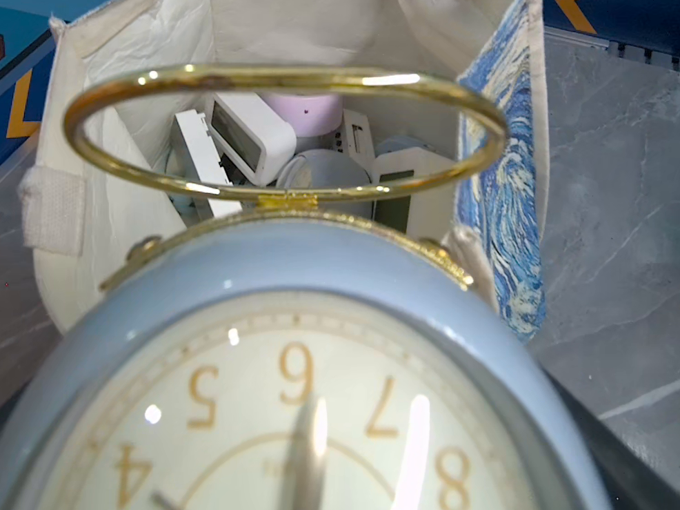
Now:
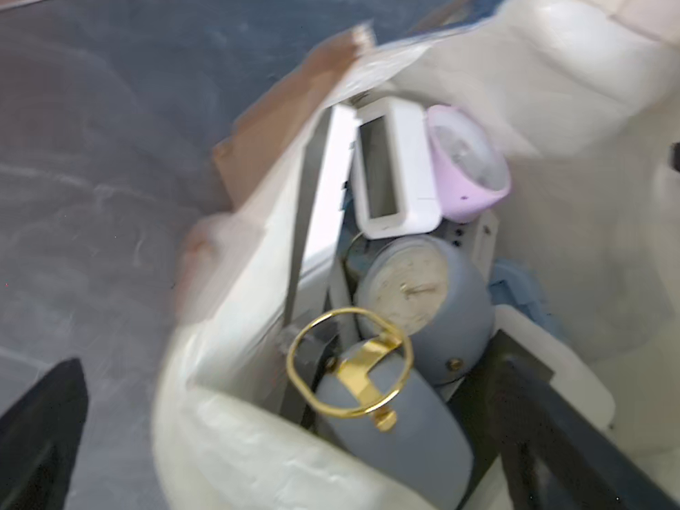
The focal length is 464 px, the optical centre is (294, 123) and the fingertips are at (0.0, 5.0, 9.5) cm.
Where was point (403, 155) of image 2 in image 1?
[238, 113]
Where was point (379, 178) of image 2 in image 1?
[240, 141]
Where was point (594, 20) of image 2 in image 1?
out of view
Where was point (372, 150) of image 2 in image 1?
[227, 128]
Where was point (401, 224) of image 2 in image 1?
[265, 158]
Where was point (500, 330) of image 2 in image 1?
[380, 177]
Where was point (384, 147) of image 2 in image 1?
[229, 119]
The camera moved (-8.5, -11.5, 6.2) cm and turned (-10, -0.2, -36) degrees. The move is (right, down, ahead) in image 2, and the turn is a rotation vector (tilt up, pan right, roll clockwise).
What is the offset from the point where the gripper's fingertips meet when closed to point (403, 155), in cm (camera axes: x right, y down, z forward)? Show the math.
Same point in image 1: (238, 113)
Lens distortion: small
Without the rotation = (238, 113) rotated by (10, 0.2, 36) degrees = (280, 5)
Disparity in y = 5 − 155 = -150 px
Pixels from centre = 5 − 123 = -118 px
Depth = (focal length × move down − pixels from centre × move ahead) / disparity = (464 × (-11.5) − (-118) × 6.2) / (-150) = (-5336 − (-731.6)) / (-150) = -4604.4 / (-150) = 30.7 cm
Right of the camera = (x − centre x) × depth / focal length = (403 − 294) × 30.7 / 464 = 7.2 cm
Down from the camera = (y − centre y) × depth / focal length = (155 − 123) × 30.7 / 464 = 2.1 cm
From the fingertips = (right, down, depth) − fingertips = (7.2, 2.1, 30.7) − (0.0, 5.0, 9.5) = (7.2, -2.9, 21.2) cm
Between the fingers? no
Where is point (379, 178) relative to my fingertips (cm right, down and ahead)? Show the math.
Same point in image 1: (240, 141)
Lens distortion: small
Without the rotation = (240, 141) rotated by (10, 0.2, 36) degrees = (265, 30)
Disparity in y = 30 − 178 = -148 px
Pixels from centre = 30 − 123 = -93 px
Depth = (focal length × move down − pixels from centre × move ahead) / disparity = (464 × (-11.5) − (-93) × 6.2) / (-148) = (-5336 − (-576.6)) / (-148) = -4759.4 / (-148) = 32.2 cm
Right of the camera ≈ 5.9 cm
Down from the camera ≈ 3.6 cm
From the fingertips = (right, down, depth) − fingertips = (5.9, 3.6, 32.2) − (0.0, 5.0, 9.5) = (5.9, -1.4, 22.7) cm
Between the fingers? no
